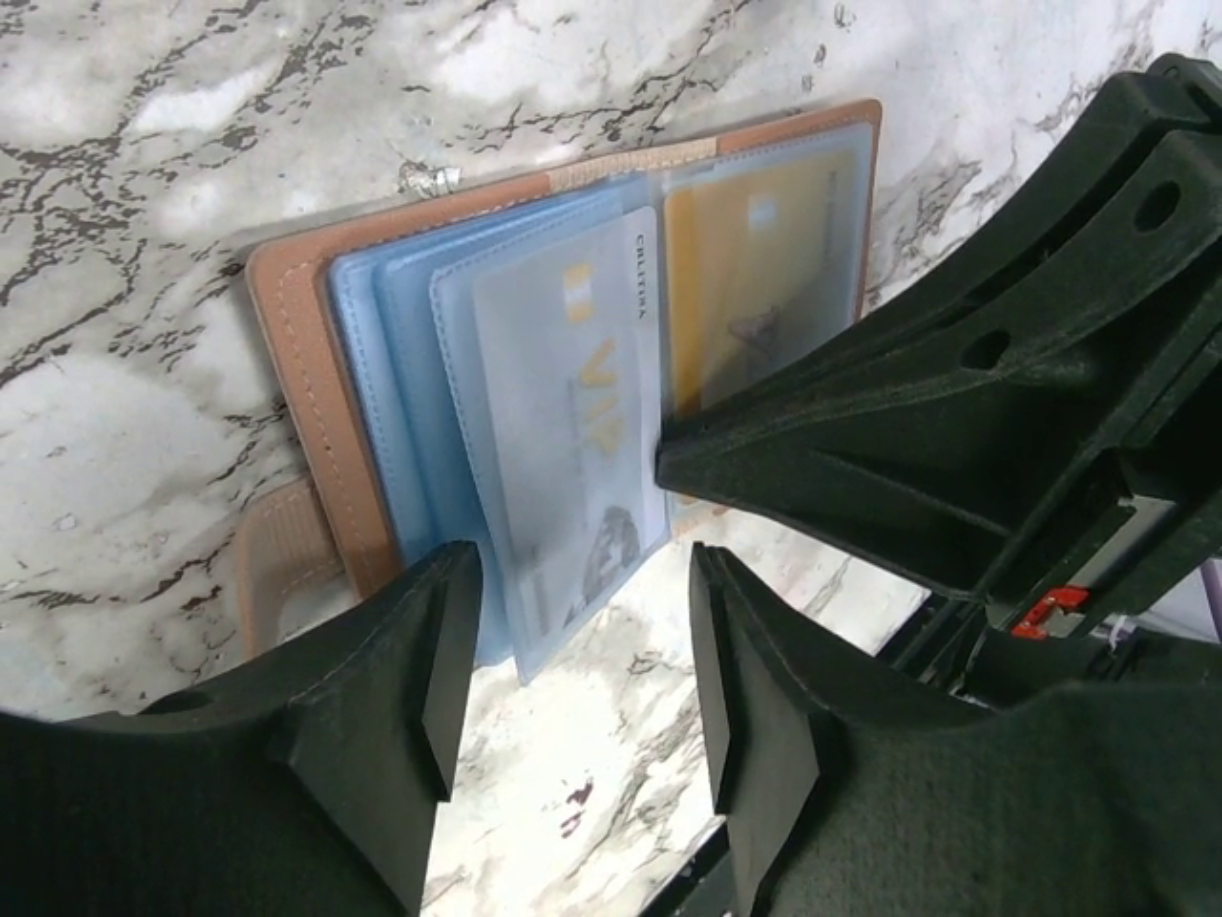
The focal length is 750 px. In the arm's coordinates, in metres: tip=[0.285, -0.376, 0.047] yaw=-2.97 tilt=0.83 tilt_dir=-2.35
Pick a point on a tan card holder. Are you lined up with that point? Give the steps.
Tan card holder: at (287, 344)
Going straight down, the gripper lands at: (532, 530)
Gap right in the image ≈ -0.041 m
Gap up in the image ≈ 0.048 m
Image right, in the arm's axes = (cos(yaw), sin(yaw)) = (cos(-2.97), sin(-2.97)) = (-0.985, -0.171)
Image up, in the arm's axes = (-sin(yaw), cos(yaw)) = (0.171, -0.985)
Move = gap right · image right + gap up · image up = -0.041 · (-0.985, -0.171) + 0.048 · (0.171, -0.985) = (0.049, -0.040) m
New position = tip + move = (0.285, -0.376) + (0.049, -0.040) = (0.334, -0.416) m
Distance to move = √(0.049² + (-0.040)²) = 0.063 m
Lined up (within 0.02 m)? 0.063 ≥ 0.02, so no
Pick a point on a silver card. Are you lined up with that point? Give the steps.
Silver card: at (564, 411)
Going straight down, the gripper lands at: (532, 530)
Gap right in the image ≈ 0.010 m
Gap up in the image ≈ 0.026 m
Image right, in the arm's axes = (cos(yaw), sin(yaw)) = (cos(-2.97), sin(-2.97)) = (-0.985, -0.171)
Image up, in the arm's axes = (-sin(yaw), cos(yaw)) = (0.171, -0.985)
Move = gap right · image right + gap up · image up = 0.010 · (-0.985, -0.171) + 0.026 · (0.171, -0.985) = (-0.005, -0.027) m
New position = tip + move = (0.285, -0.376) + (-0.005, -0.027) = (0.280, -0.403) m
Distance to move = √((-0.005)² + (-0.027)²) = 0.027 m
Lined up (within 0.02 m)? 0.027 ≥ 0.02, so no
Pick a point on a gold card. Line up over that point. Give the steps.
Gold card: at (755, 268)
Going straight down, the gripper lands at: (532, 530)
Gap right in the image ≈ 0.068 m
Gap up in the image ≈ 0.048 m
Image right, in the arm's axes = (cos(yaw), sin(yaw)) = (cos(-2.97), sin(-2.97)) = (-0.985, -0.171)
Image up, in the arm's axes = (-sin(yaw), cos(yaw)) = (0.171, -0.985)
Move = gap right · image right + gap up · image up = 0.068 · (-0.985, -0.171) + 0.048 · (0.171, -0.985) = (-0.059, -0.059) m
New position = tip + move = (0.285, -0.376) + (-0.059, -0.059) = (0.226, -0.435) m
Distance to move = √((-0.059)² + (-0.059)²) = 0.083 m
Lined up before the move (within 0.02 m)? 0.083 ≥ 0.02, so no
